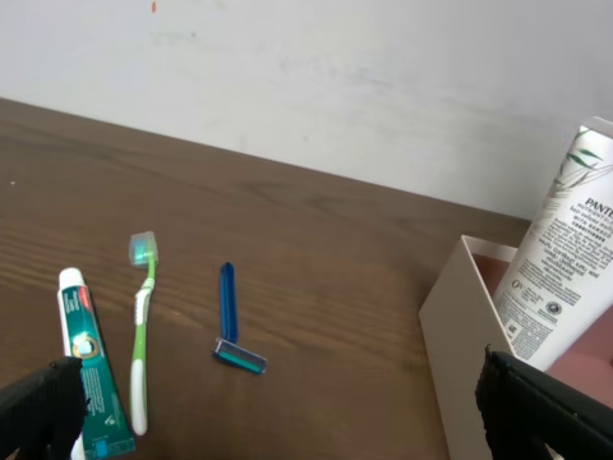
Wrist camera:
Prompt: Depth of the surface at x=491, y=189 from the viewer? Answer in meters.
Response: The camera is 0.642 meters from the surface at x=491, y=189.

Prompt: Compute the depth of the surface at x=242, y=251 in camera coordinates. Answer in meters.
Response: 0.413 meters or so.

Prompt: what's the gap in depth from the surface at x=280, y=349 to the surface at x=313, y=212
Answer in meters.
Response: I'd say 0.197 meters.

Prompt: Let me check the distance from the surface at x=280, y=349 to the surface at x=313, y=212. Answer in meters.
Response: That's roughly 0.229 meters.

